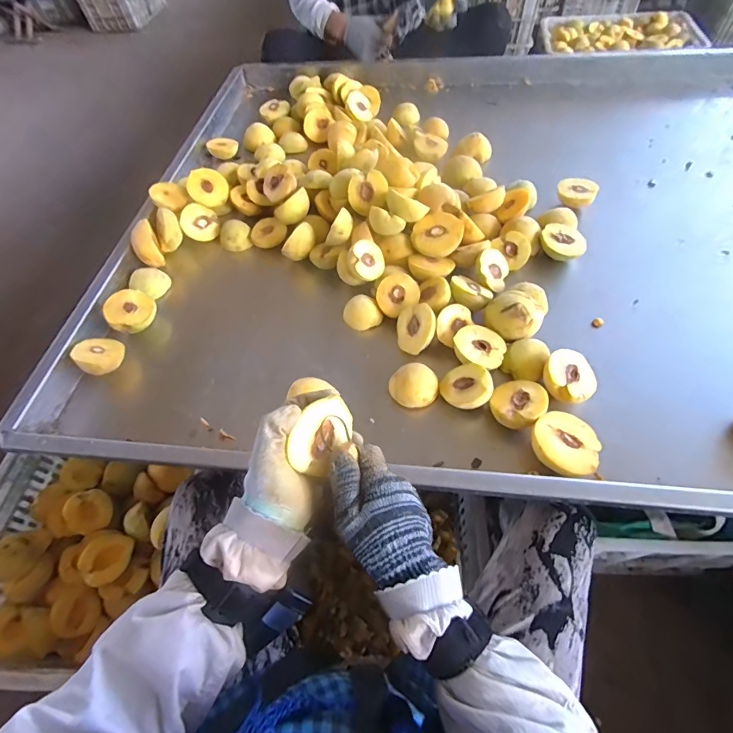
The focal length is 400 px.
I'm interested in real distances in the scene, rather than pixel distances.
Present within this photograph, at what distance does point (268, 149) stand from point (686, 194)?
0.852 meters

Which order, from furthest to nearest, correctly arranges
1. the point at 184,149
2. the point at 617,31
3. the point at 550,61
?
the point at 617,31, the point at 550,61, the point at 184,149

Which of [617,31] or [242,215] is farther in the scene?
[617,31]

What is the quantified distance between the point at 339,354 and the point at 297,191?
321 millimetres

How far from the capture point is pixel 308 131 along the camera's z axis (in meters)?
0.925

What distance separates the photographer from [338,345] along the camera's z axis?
0.624 meters

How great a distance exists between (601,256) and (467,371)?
36.4 cm

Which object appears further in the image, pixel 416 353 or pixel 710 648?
pixel 710 648

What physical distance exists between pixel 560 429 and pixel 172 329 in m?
0.595

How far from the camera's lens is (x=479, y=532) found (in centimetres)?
57.6

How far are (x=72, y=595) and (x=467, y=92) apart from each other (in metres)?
1.338

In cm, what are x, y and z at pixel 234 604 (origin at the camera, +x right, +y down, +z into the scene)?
(-10.2, 18.3, 31.1)

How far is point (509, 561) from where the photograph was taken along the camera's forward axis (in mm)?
450

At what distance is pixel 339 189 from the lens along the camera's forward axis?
2.339ft

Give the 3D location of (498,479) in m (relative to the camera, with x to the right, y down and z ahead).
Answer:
(0.145, 0.124, 0.445)

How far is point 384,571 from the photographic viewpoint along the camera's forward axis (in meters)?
0.303

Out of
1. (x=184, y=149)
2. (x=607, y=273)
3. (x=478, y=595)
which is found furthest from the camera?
(x=184, y=149)

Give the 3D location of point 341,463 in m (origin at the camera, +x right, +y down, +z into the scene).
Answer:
(-0.021, 0.081, 0.339)

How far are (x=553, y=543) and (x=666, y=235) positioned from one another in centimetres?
60.6

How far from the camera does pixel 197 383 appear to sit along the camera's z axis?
1.937ft

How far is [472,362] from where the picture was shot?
0.538 metres

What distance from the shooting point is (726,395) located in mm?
551
